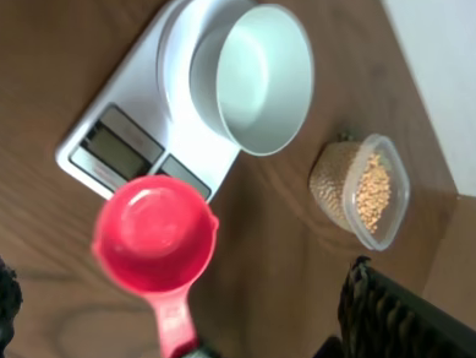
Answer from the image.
Could you work out how far sideways the hand must move to line up with the scoop at (157, 226)? Roughly is fine.
Answer: left 13 mm
Tell me if the tool tip is pointed at the scale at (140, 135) with no more than 40 mm of miss.
(A) No (B) Yes
Answer: (A)
how far ahead along the gripper direction is the scale
(A) 356 mm (B) 226 mm
Answer: (B)
Estimate the camera's range to the scoop at (157, 226).
(A) 419 mm (B) 822 mm (C) 109 mm (D) 214 mm
Answer: (D)
